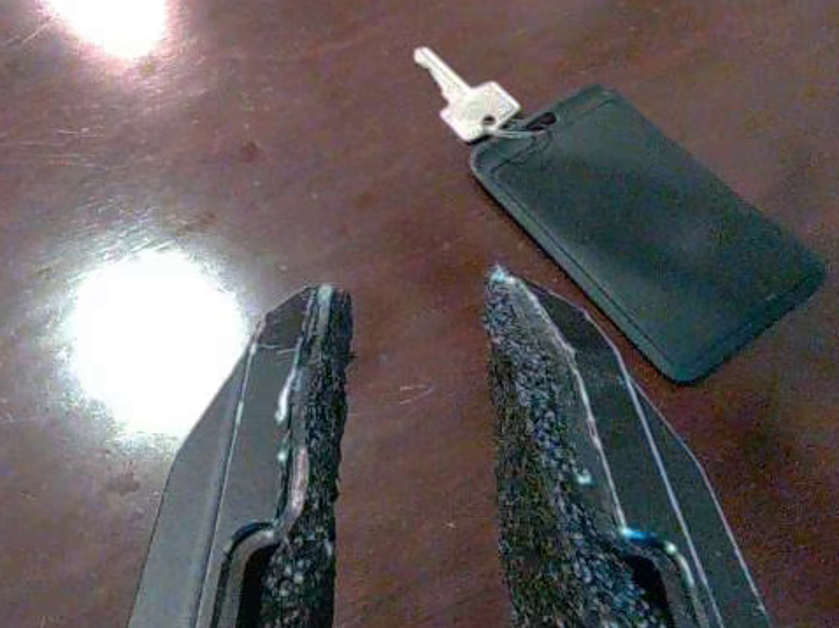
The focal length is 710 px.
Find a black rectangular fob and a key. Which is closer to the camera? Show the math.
Black rectangular fob: pixel (645, 227), depth ≈ 23.1 cm
Key: pixel (467, 99), depth ≈ 27.2 cm
Depths: 23.1 < 27.2
Answer: black rectangular fob
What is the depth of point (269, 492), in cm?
6.9
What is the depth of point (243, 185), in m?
0.263
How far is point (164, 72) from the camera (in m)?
0.301
